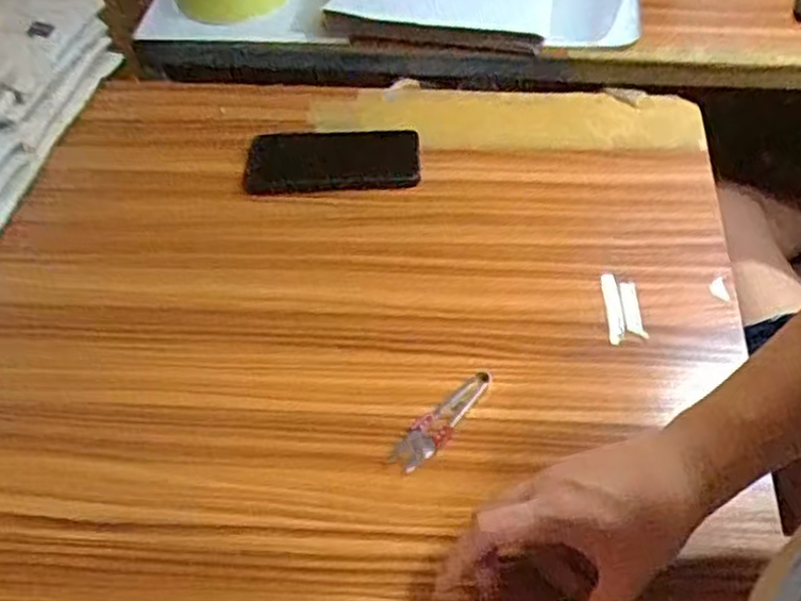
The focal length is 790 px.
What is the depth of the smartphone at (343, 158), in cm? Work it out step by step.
Opposite edges: (245, 165), (420, 158)
True span across the line of sight: about 17.3 cm
Apparent span = sqrt((420 - 245)^2 + (165 - 158)^2) = 175 px
Distance = focal length * true span / apparent span = 790 * 17.3 / 175 = 78.1 cm
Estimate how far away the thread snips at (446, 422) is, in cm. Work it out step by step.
Opposite edges: (398, 465), (489, 374)
True span across the line of sight: about 9.6 cm
Apparent span = sqrt((489 - 398)^2 + (465 - 374)^2) = 129 px
Distance = focal length * true span / apparent span = 790 * 9.6 / 129 = 58.8 cm
